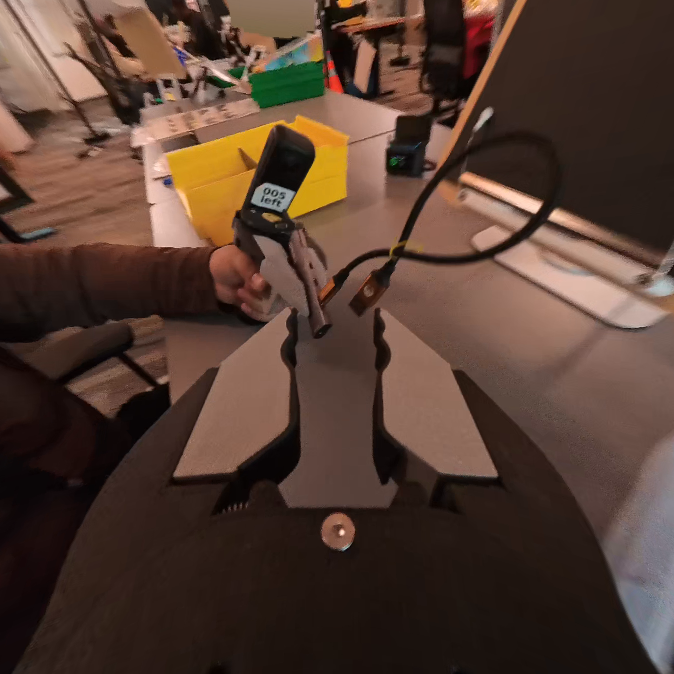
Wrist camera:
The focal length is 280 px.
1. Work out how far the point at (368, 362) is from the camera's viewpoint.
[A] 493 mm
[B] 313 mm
B
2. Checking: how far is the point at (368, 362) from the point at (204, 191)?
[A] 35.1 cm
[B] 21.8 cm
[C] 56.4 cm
A
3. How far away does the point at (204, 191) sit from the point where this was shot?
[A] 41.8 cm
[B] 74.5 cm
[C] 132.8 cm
A
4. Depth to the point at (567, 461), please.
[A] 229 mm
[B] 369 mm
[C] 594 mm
A
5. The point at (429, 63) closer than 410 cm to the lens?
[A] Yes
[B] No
A
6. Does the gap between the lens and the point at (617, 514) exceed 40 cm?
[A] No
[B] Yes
A
